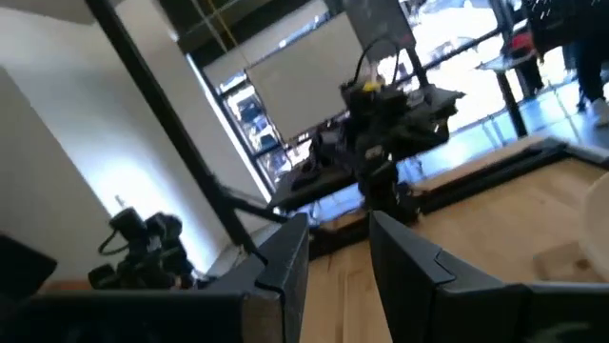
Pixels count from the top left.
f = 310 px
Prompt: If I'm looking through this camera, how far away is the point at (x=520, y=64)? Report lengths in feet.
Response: 6.8

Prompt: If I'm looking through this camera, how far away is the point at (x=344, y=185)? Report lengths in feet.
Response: 3.5

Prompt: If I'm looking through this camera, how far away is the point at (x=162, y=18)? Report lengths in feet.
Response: 10.8

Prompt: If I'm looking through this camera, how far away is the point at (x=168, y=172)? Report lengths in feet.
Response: 10.8

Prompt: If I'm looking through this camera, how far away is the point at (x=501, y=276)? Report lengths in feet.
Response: 1.4

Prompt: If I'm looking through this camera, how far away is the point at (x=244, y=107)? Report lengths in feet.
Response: 11.6

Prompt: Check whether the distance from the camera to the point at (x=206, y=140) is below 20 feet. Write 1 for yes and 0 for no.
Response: 1

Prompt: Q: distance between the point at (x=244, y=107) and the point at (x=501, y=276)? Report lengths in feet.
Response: 11.2

